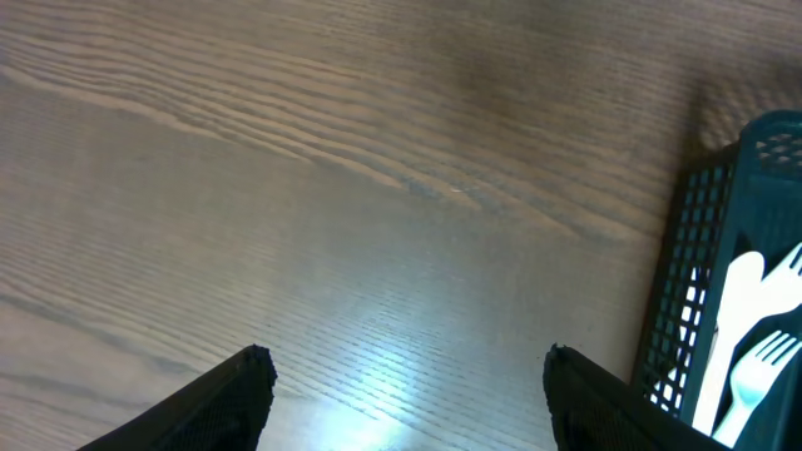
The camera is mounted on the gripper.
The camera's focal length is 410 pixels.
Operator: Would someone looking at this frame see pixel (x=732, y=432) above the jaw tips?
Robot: no
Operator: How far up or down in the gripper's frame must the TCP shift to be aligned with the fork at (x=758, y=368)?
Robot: down: 13.8 cm
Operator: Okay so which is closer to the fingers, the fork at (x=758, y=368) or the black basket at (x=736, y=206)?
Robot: black basket
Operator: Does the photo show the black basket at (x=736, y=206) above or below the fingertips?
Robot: above
